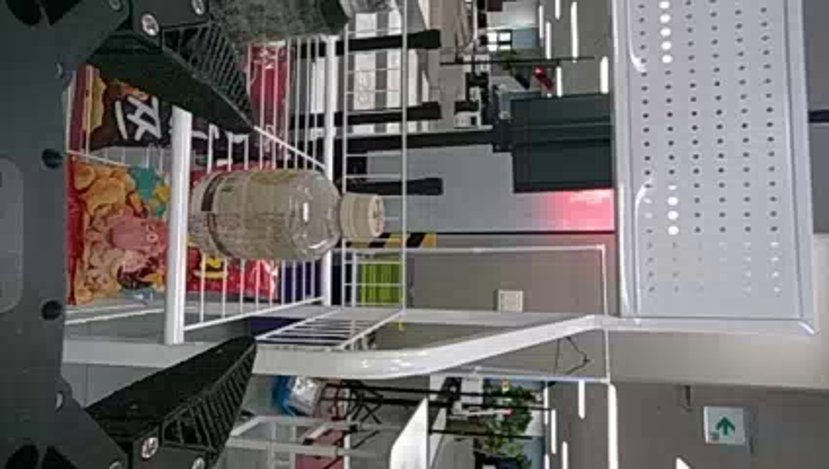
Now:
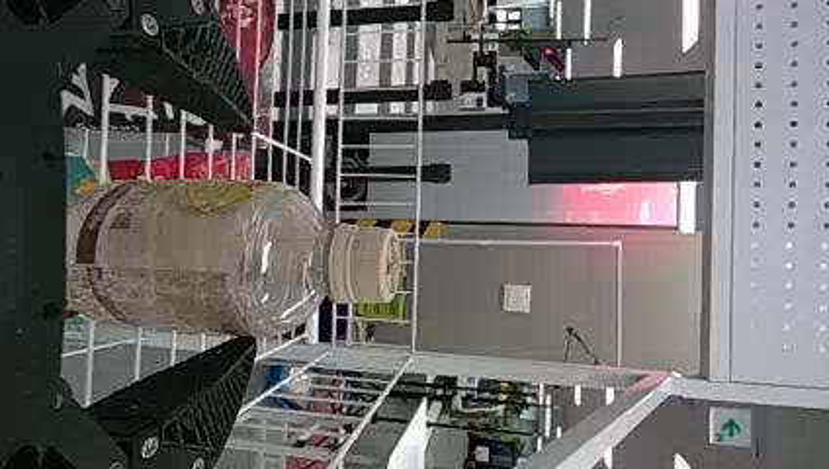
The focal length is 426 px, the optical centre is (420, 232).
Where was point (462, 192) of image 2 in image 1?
[455, 203]
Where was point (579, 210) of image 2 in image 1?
[565, 217]
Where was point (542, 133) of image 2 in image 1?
[524, 146]
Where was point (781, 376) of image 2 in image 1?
[671, 311]
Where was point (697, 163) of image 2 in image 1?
hidden
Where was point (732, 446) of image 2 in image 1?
[727, 444]
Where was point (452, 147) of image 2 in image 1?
[444, 162]
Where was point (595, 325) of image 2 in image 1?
hidden
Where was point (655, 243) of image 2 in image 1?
hidden
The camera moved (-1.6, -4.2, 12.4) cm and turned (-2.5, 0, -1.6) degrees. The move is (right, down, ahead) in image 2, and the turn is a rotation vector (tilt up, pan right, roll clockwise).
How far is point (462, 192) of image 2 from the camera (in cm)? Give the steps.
Same point in image 1: (455, 203)
Lens distortion: small
Corrected for the turn = (455, 203) rotated by (2.5, 0, 1.6) degrees = (456, 185)
Disparity in y = 185 - 192 = -7 px, too small to triangulate
Depth ≈ 207.6 cm
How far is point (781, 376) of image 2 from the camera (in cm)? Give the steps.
Same point in image 1: (671, 311)
Lens distortion: small
Corrected for the turn = (671, 311) rotated by (2.5, 0, 1.6) degrees = (667, 299)
Disparity in x = 667 - 781 = -114 px
Pixels from centre = 667 - 420 = 247 px
Depth = (focal length × move right - pixels from centre × move ahead) / disparity = (426 × (-1.6) - 247 × 12.4) / (-114) = (-681.6 - 3062.8) / (-114) = -3744.4 / (-114) = 32.8 cm
